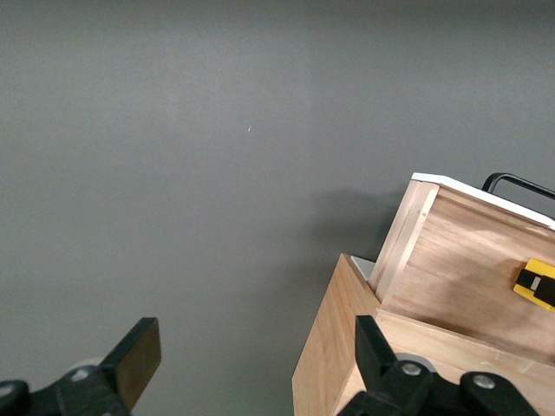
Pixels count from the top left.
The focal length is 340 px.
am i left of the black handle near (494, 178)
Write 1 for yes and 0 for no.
1

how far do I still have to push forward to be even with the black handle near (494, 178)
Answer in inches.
9.6 inches forward.

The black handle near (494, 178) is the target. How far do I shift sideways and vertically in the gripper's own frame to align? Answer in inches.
10.5 inches right, 3.2 inches up.

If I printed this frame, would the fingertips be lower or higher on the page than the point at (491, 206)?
Lower.

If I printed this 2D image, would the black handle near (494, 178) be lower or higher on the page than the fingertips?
Higher.

